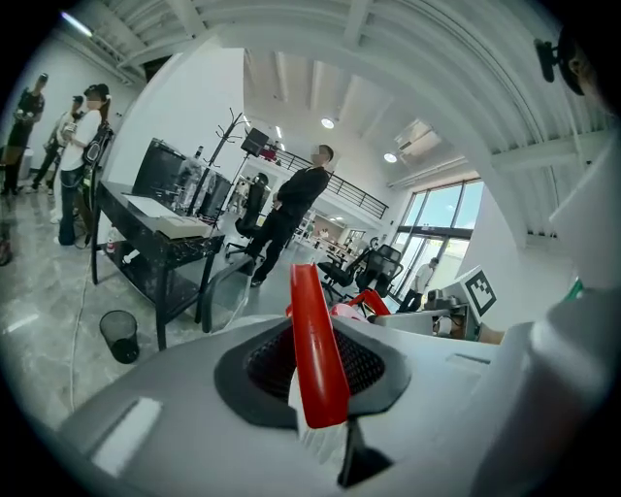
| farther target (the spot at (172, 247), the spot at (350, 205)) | the spot at (350, 205) |
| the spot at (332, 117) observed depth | 15 feet |
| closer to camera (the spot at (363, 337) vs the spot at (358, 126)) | the spot at (363, 337) |
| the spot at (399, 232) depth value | 18 feet |
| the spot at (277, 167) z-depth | 19 feet |
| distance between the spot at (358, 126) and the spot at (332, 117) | 3 feet |
